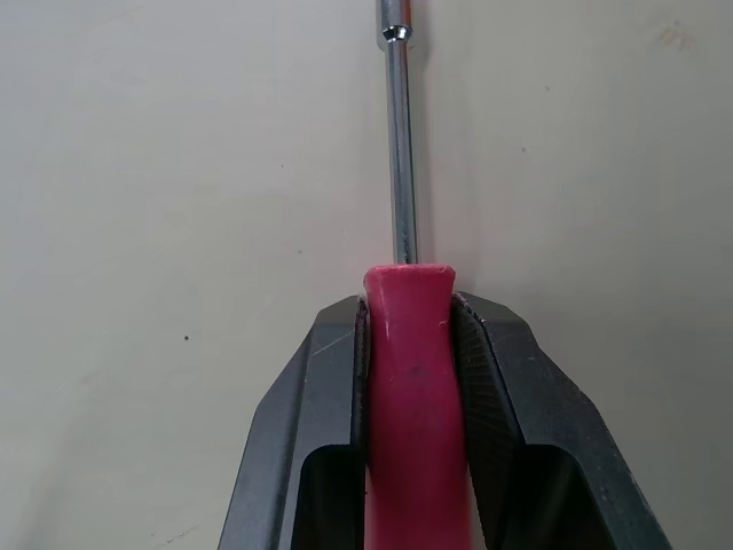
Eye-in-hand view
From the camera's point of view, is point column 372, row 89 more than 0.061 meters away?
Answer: yes
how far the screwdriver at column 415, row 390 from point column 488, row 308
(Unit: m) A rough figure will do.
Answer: 0.02
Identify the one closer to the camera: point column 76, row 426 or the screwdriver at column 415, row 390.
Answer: screwdriver at column 415, row 390
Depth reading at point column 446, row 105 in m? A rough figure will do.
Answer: 0.11
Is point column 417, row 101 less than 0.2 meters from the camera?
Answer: yes
